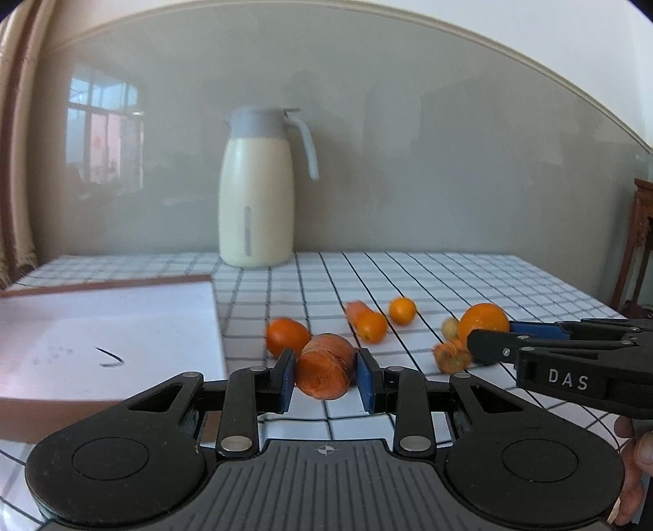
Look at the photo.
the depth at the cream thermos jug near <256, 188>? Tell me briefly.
It's 18.2 inches away.
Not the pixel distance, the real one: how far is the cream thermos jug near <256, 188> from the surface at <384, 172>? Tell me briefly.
Around 11.1 inches, point to point.
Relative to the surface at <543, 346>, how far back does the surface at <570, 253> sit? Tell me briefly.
The surface at <570, 253> is 25.1 inches farther back.
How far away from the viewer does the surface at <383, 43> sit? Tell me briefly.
Close to 19.6 inches.
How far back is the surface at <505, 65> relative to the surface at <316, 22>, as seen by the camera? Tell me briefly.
The surface at <505, 65> is 2.9 inches farther back.
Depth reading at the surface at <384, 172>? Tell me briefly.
23.7 inches from the camera.
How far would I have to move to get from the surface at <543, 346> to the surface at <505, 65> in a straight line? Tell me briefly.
Looks like 31.6 inches.
